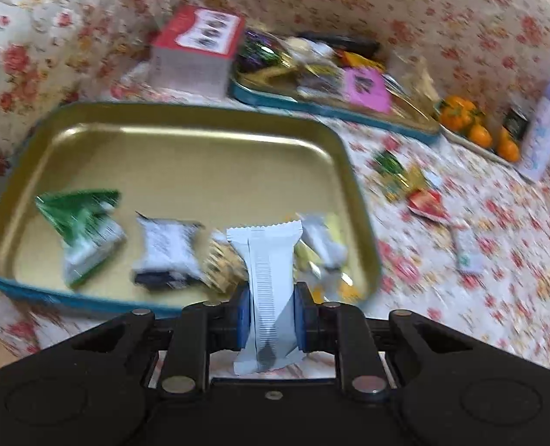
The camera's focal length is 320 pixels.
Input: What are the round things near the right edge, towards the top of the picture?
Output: They are small orange fruits that look like mandarins.
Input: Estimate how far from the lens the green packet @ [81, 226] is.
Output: 20.2 centimeters
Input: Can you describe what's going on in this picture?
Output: A black gripper is holding a pale wrapped packet in front of a gold-coloured tray with several small packets in it. Around it, on a flowery cloth, are a second tray heaped with assorted packets, a box and some orange fruit. A few more small wrapped items lie loose on the cloth.
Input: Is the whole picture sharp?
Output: No, it's rather soft and blurry.
